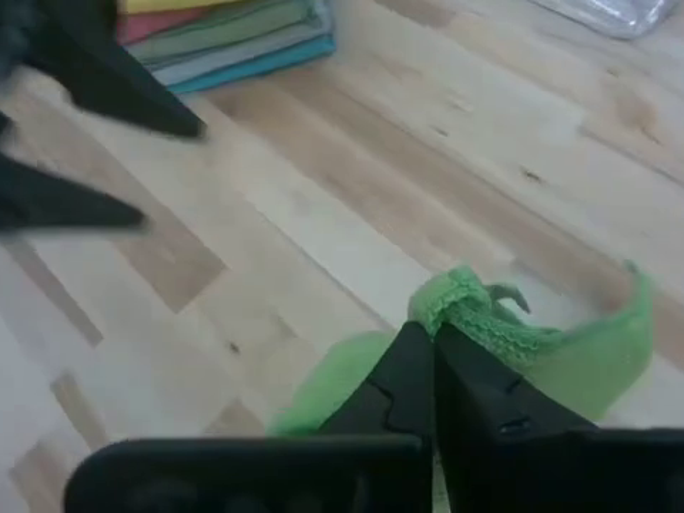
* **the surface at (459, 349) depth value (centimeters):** 8.6
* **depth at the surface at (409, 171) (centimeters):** 33.7
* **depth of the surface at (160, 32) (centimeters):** 37.9
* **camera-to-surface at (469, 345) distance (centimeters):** 8.8
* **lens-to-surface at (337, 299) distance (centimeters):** 30.4
